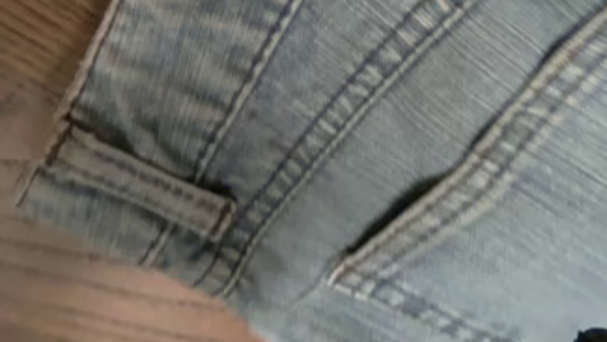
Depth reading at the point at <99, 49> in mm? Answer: 162
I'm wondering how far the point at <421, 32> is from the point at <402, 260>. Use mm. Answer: 75
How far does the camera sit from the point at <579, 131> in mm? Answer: 189
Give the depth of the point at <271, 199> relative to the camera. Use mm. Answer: 188
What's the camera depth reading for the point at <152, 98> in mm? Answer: 170
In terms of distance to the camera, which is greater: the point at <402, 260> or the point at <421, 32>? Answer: point at <402, 260>
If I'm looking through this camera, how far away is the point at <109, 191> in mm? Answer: 181
